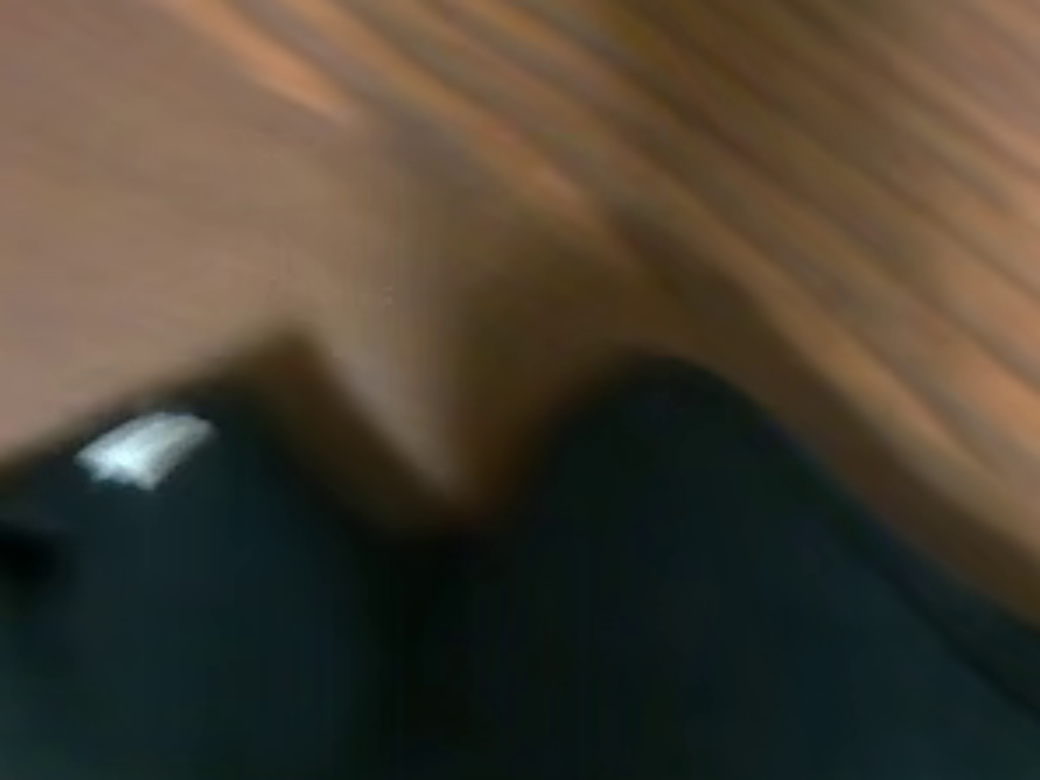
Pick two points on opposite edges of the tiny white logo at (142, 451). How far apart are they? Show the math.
Physical span: about 2.0 cm
Opposite edges: (100, 480), (196, 416)
Span in pixels = sqrt((196 - 100)^2 + (480 - 416)^2) = 115 px
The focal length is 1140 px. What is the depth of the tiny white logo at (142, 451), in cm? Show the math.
Distance = focal length * physical span / span in pixels = 1140 * 2.0 / 115 = 19.8 cm
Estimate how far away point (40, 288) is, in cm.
20.0
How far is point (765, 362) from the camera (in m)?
0.234
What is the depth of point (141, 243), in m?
0.204
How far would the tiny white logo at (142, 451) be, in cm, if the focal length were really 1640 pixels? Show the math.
Distance = focal length * physical span / span in pixels = 1640 * 2.0 / 115 = 28.5 cm
